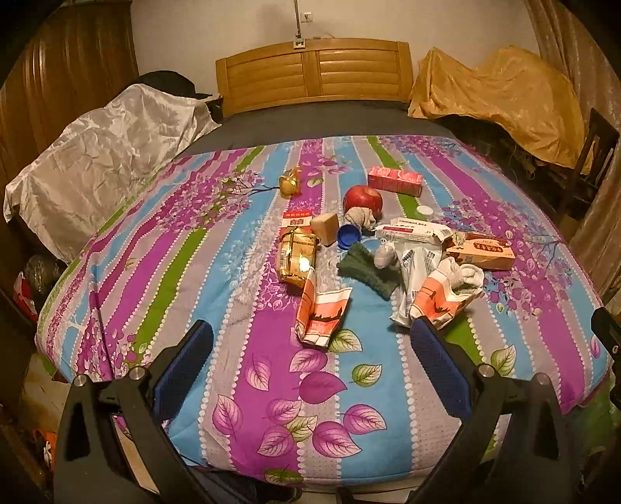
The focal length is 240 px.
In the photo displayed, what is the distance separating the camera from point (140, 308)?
33.6cm

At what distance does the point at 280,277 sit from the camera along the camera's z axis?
0.33 metres

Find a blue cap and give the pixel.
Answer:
(349,235)

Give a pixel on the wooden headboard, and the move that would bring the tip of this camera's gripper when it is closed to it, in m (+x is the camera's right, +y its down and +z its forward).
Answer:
[314, 74], offset (0.015, -1.388, 1.257)

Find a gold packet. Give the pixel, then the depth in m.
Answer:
[297,256], 0.332 m

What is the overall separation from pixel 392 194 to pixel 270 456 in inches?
21.70

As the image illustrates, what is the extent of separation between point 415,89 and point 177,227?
1.66 metres

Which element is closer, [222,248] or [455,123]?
[222,248]

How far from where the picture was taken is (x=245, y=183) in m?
0.63

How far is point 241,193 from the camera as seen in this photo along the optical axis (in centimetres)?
59.5

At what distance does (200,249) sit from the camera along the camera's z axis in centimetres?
43.7

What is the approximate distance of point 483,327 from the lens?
0.25 metres

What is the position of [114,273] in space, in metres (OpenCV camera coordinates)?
(-0.462, 0.039, 0.409)

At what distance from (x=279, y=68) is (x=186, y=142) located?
901 mm

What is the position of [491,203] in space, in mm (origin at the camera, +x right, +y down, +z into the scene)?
(435, -129, 451)

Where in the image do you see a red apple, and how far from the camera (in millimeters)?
(363, 198), 426 millimeters

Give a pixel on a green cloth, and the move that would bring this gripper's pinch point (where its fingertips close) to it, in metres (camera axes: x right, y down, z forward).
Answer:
[367, 270], offset (0.077, -0.015, 0.200)

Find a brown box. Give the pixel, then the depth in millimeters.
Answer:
(481, 252), 318 millimeters

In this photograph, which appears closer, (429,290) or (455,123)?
(429,290)

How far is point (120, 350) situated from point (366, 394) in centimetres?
37.2

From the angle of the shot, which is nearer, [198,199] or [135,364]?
[135,364]

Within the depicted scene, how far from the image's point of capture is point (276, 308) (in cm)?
32.3

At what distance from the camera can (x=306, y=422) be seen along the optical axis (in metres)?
0.20
